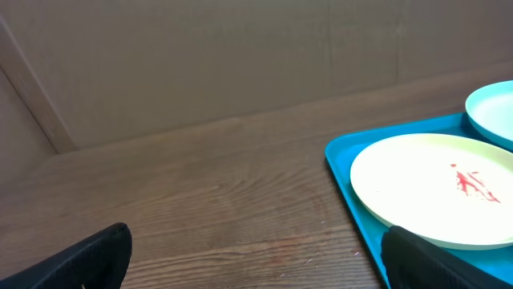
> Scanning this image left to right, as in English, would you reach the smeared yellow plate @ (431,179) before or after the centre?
After
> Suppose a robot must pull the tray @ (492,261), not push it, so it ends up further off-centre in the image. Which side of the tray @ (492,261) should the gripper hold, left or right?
Right
